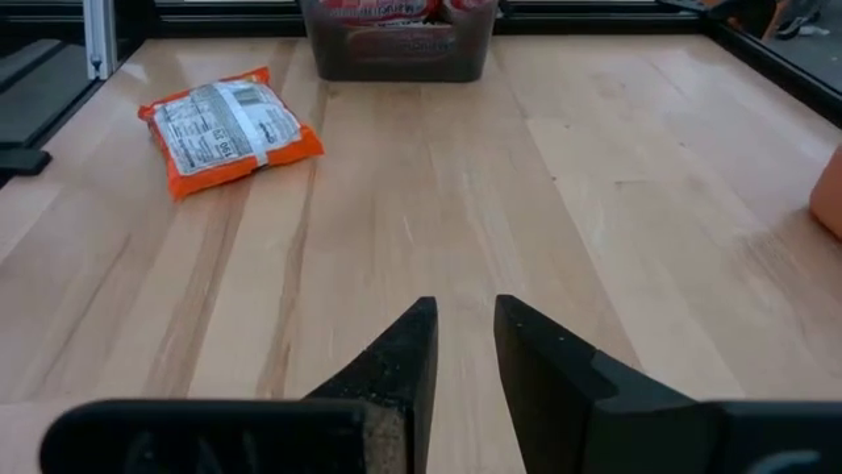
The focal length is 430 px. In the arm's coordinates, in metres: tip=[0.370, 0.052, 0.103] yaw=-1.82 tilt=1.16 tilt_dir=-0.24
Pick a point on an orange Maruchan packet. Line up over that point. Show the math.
Orange Maruchan packet: pixel (226, 129)
Going straight down, the gripper lands at: (451, 462)
Error right in the image ≈ -0.159 m
Error up in the image ≈ 0.214 m
Image right, in the arm's axes = (cos(yaw), sin(yaw)) = (cos(-1.82), sin(-1.82)) = (-0.247, -0.969)
Image up, in the arm's axes = (-sin(yaw), cos(yaw)) = (0.969, -0.247)
Move = error right × image right + error up × image up = -0.159 × (-0.247, -0.969) + 0.214 × (0.969, -0.247) = (0.247, 0.101) m
Target = tip + move = (0.370, 0.052) + (0.247, 0.101) = (0.617, 0.153) m
Distance to move = √(0.247² + 0.101²) = 0.267 m
Already lined up (within 0.02 m)? 0.267 ≥ 0.02, so no
